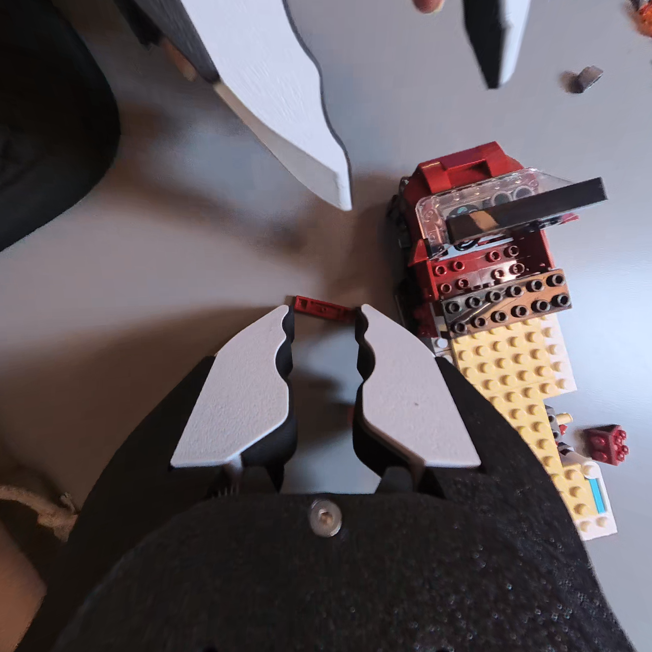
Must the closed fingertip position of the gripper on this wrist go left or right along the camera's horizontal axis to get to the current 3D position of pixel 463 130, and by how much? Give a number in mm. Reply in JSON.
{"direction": "right", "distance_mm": 73}

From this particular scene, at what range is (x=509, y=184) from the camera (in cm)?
10.1

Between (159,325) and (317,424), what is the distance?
0.101 meters

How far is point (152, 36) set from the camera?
7.7 cm

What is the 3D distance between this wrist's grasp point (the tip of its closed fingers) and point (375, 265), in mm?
36

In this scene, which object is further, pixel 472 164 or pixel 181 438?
pixel 472 164

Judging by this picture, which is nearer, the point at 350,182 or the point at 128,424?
the point at 350,182

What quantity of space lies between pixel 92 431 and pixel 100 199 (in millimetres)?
126

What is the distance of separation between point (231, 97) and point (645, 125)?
21.1 cm

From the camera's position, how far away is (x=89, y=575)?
0.046 m

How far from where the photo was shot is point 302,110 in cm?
7.7

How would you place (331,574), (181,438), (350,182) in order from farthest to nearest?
(350,182) → (181,438) → (331,574)

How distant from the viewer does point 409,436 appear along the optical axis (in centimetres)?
6.8

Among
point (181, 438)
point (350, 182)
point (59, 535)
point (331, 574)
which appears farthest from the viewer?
point (59, 535)

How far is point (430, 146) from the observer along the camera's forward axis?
5.72 inches

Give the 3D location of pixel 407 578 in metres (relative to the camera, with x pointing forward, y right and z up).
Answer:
(0.043, 0.013, -0.039)

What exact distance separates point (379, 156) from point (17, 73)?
175 millimetres

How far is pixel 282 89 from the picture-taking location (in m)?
0.073

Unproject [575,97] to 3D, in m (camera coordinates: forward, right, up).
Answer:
(0.144, 0.131, 0.120)

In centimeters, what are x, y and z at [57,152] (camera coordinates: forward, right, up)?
(13.1, -12.8, 8.3)

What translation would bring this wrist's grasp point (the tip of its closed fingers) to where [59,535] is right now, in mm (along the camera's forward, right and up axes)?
(1, -141, -119)

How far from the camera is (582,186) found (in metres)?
0.083

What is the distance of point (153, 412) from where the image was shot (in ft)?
0.243

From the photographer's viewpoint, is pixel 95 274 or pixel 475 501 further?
pixel 95 274

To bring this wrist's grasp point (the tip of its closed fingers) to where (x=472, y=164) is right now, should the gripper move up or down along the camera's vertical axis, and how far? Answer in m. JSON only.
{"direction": "up", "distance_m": 0.055}

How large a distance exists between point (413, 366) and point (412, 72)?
15.8 cm
